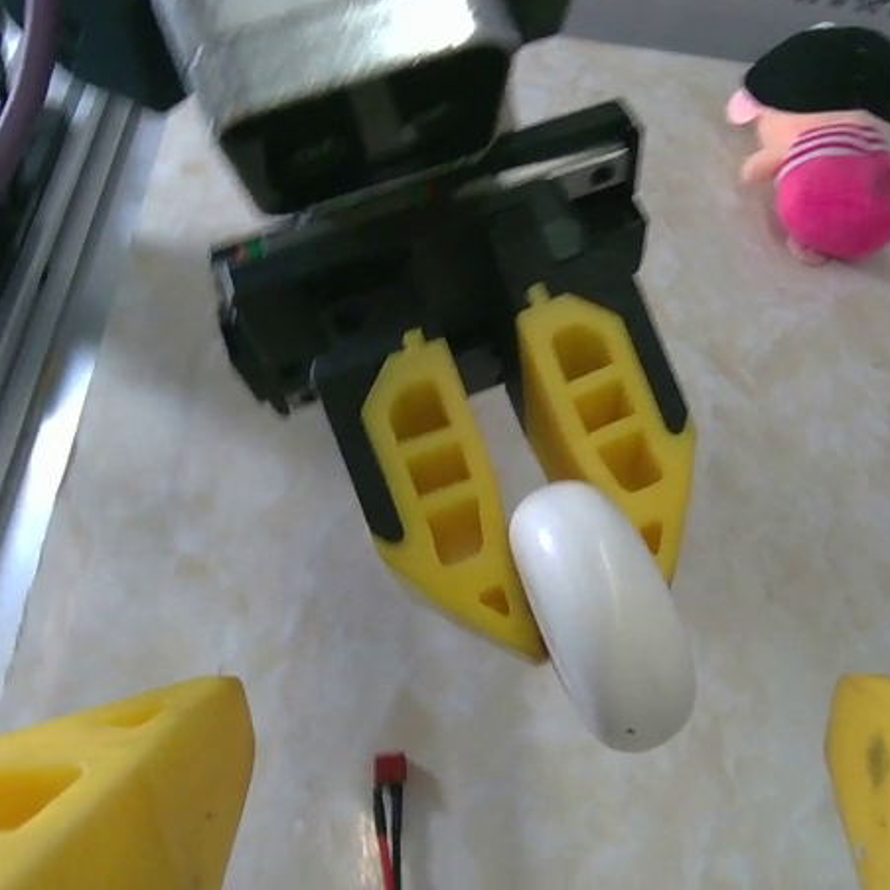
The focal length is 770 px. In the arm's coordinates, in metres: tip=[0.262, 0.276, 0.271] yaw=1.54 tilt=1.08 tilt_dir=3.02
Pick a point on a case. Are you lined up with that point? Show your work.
Case: pixel (606, 616)
Where the gripper would land, going straight down: (431, 880)
Offset right in the picture ≈ 0.013 m
Offset up in the picture ≈ 0.021 m
Picture right, in the arm's axes = (cos(yaw), sin(yaw)) = (cos(1.54), sin(1.54)) = (0.031, 1.000)
Picture up, in the arm's axes = (-sin(yaw), cos(yaw)) = (-1.000, 0.031)
Move = offset right · picture right + offset up · picture up = 0.013 · (0.031, 1.000) + 0.021 · (-1.000, 0.031) = (-0.021, 0.014) m
New position = tip + move = (0.262, 0.276) + (-0.021, 0.014) = (0.241, 0.290) m
Length of the move = √((-0.021)² + 0.014²) = 0.025 m
Lined up (within 0.02 m)? 0.025 ≥ 0.02, so no
